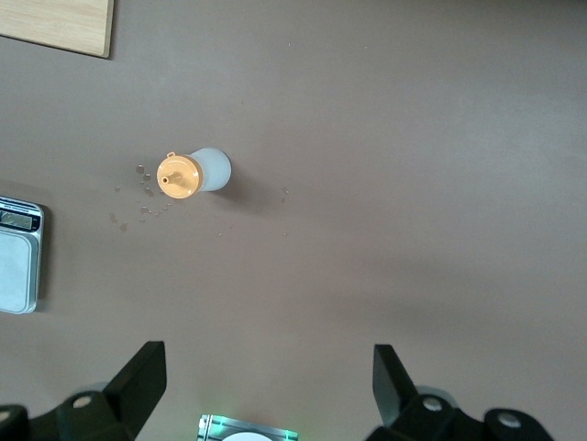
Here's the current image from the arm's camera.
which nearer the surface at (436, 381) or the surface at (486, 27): surface at (486, 27)
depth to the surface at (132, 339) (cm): 66
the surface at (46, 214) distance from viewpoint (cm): 62
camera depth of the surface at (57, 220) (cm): 62
